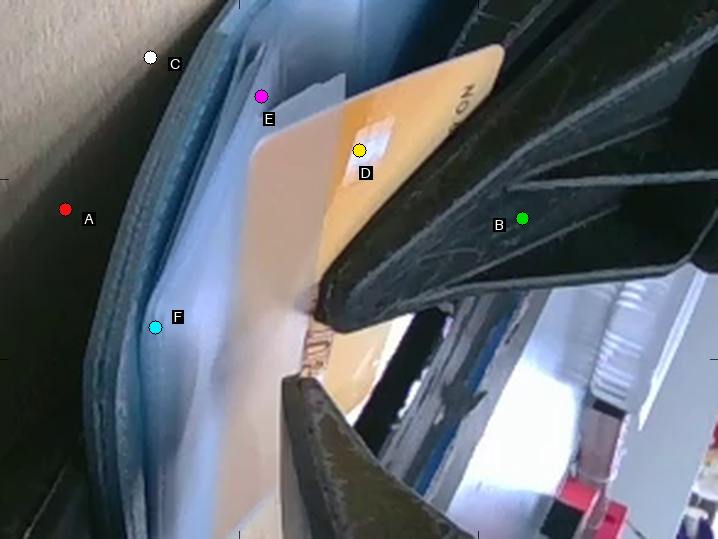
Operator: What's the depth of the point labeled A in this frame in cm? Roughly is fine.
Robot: Close to 13 cm.
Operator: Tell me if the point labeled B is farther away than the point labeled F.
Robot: Yes.
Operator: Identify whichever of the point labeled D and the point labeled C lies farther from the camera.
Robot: The farther one is the point labeled D.
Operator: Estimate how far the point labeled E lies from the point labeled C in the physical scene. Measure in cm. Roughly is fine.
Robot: ~2 cm
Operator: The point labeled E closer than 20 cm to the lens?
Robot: Yes.
